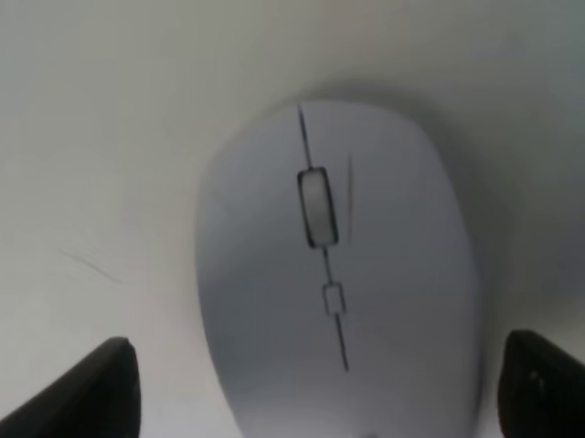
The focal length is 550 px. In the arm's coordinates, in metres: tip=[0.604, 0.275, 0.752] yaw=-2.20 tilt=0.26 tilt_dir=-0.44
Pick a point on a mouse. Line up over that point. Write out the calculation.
Mouse: pixel (335, 274)
Going straight down, the gripper lands at: (312, 357)
Offset right in the picture ≈ 0.005 m
Offset up in the picture ≈ 0.019 m
Picture right, in the arm's axes = (cos(yaw), sin(yaw)) = (cos(-2.20), sin(-2.20)) = (-0.589, -0.808)
Picture up, in the arm's axes = (-sin(yaw), cos(yaw)) = (0.808, -0.589)
Move = offset right * picture right + offset up * picture up = 0.005 * (-0.589, -0.808) + 0.019 * (0.808, -0.589) = (0.012, -0.015) m
Target = tip + move = (0.604, 0.275) + (0.012, -0.015) = (0.616, 0.260) m
Length of the move = sqrt(0.012^2 + (-0.015)^2) = 0.019 m
Already lined up (within 0.02 m)? 0.019 < 0.02, so yes
